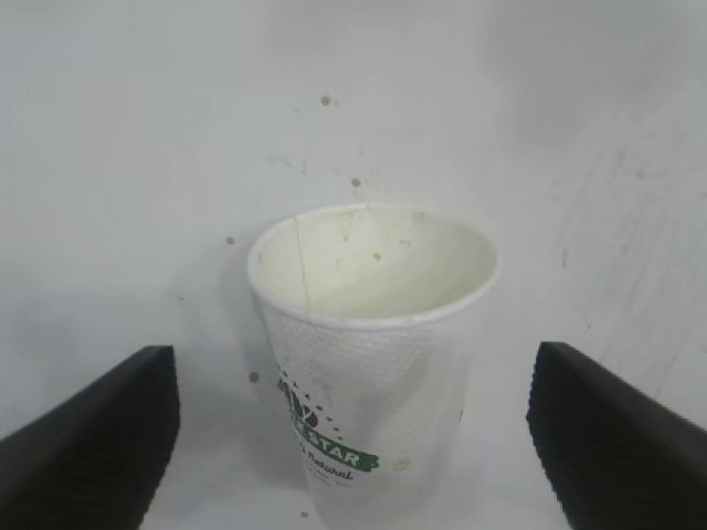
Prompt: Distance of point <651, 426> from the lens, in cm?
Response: Approx. 8.6 cm.

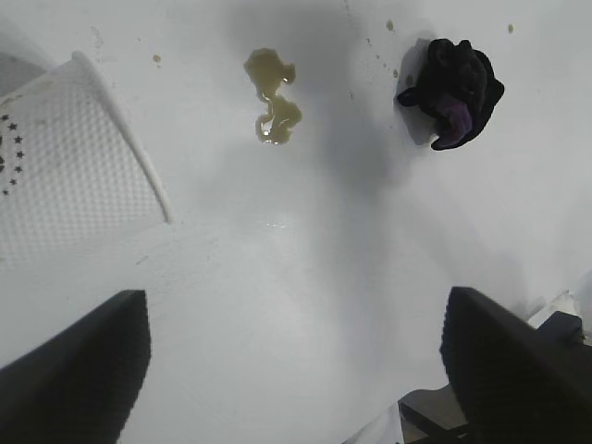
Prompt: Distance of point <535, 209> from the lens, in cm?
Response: Approx. 52.8 cm.

